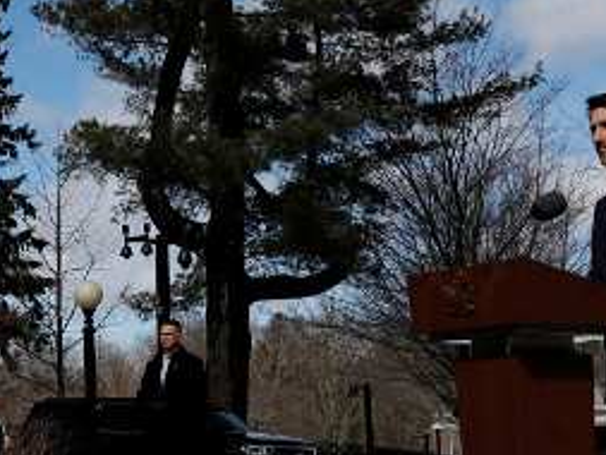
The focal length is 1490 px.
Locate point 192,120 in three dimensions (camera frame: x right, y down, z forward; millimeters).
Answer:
(-1920, -1853, 25886)

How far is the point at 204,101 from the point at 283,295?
3858 millimetres

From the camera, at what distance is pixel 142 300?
28.4 m

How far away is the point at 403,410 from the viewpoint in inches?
2852

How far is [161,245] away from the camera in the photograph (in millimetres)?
27044

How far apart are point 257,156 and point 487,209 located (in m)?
7.91

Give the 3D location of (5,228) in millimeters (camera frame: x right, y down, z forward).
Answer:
(-8504, 32, 42287)

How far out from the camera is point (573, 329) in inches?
179

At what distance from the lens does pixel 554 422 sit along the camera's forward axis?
15.2 ft

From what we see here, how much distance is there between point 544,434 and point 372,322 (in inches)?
1212

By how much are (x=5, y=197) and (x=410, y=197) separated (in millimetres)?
15087

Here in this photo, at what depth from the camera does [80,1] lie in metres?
26.4

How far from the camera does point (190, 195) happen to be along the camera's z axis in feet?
87.1

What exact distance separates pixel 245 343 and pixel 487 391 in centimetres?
2215

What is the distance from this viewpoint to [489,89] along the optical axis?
96.1 ft

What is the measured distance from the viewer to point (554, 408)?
463cm

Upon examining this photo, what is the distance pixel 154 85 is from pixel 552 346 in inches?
886

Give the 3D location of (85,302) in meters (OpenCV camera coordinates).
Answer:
(-3.97, 1.37, 26.94)
